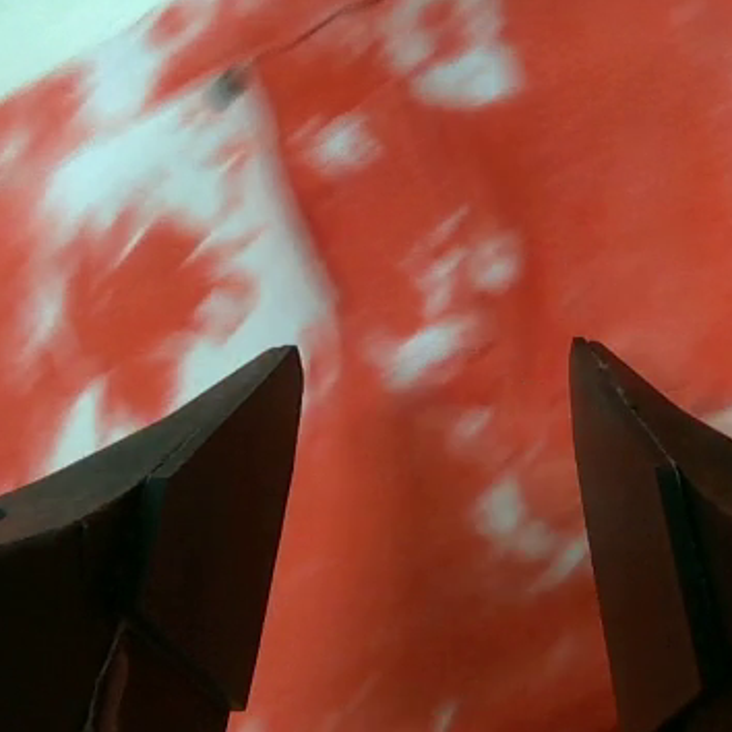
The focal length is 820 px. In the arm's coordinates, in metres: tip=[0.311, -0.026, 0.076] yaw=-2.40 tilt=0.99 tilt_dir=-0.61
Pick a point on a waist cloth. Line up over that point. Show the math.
Waist cloth: at (584, 211)
Spot straight below the gripper: (497, 354)
Error right in the picture ≈ 0.021 m
Error up in the picture ≈ 0.032 m
Picture right, in the arm's axes = (cos(yaw), sin(yaw)) = (cos(-2.40), sin(-2.40)) = (-0.737, -0.675)
Picture up, in the arm's axes = (-sin(yaw), cos(yaw)) = (0.675, -0.737)
Move = error right × picture right + error up × picture up = 0.021 × (-0.737, -0.675) + 0.032 × (0.675, -0.737) = (0.006, -0.038) m
New position = tip + move = (0.311, -0.026) + (0.006, -0.038) = (0.317, -0.064) m
Distance to move = √(0.006² + (-0.038)²) = 0.038 m
Lined up before the move (within 0.02 m)? 0.038 ≥ 0.02, so no
